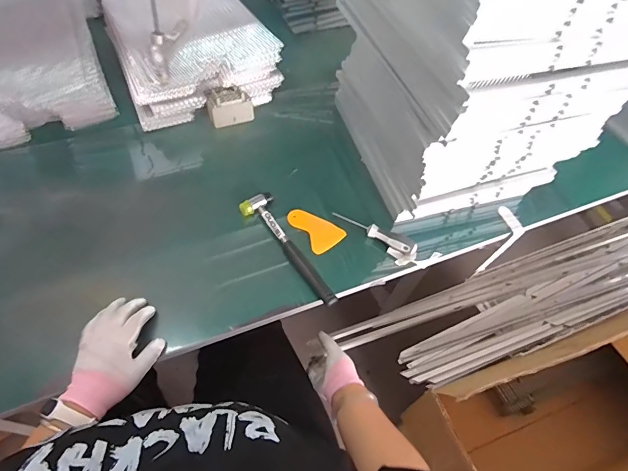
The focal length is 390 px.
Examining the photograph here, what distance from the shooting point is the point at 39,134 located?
750mm

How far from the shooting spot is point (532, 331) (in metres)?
0.82

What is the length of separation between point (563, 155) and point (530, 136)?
0.15m

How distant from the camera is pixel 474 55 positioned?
0.43 metres

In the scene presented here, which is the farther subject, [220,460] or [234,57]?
[234,57]

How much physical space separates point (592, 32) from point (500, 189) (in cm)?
27.9

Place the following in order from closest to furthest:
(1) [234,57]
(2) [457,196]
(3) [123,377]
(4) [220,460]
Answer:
1. (4) [220,460]
2. (3) [123,377]
3. (2) [457,196]
4. (1) [234,57]

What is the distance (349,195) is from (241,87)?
405mm

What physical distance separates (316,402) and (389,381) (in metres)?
0.65

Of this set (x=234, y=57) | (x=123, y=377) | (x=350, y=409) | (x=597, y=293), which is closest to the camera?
(x=123, y=377)

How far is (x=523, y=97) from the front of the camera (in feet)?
1.62

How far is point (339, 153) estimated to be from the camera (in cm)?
107.3

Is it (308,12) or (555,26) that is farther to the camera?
(308,12)

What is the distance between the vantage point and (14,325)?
923 mm

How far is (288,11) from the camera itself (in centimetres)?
114.9

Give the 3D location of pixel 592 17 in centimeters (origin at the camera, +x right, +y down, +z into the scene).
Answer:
(28.8, -22.4, 44.6)

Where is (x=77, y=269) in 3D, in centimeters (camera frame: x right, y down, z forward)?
(-64.1, 9.5, 99.5)

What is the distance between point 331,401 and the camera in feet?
2.00

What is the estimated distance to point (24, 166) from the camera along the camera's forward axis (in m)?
0.78

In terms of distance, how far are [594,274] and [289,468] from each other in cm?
92.1

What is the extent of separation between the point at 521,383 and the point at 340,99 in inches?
28.95

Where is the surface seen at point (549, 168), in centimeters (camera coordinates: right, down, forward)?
(40.9, -11.3, 71.9)

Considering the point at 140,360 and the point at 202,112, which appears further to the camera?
the point at 202,112
